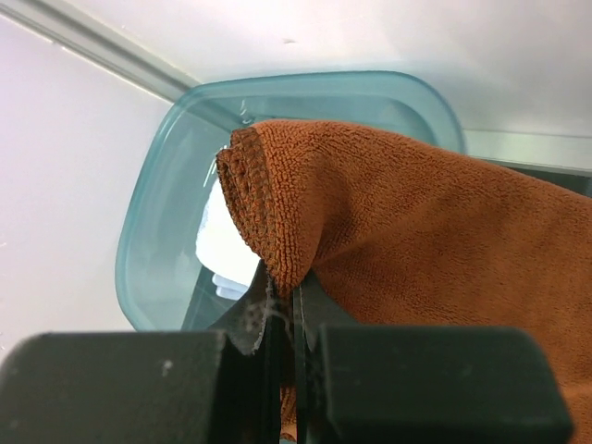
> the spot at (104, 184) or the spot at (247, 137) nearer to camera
the spot at (247, 137)
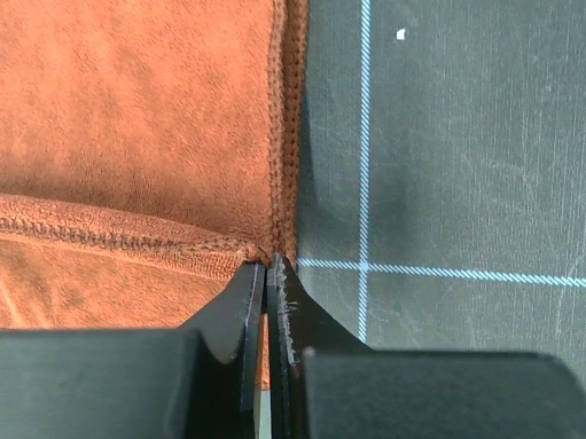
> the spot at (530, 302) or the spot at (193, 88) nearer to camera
the spot at (530, 302)
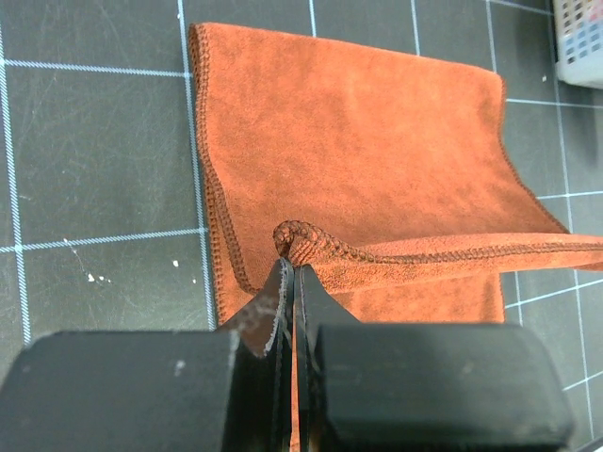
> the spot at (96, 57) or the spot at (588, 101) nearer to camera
the spot at (96, 57)
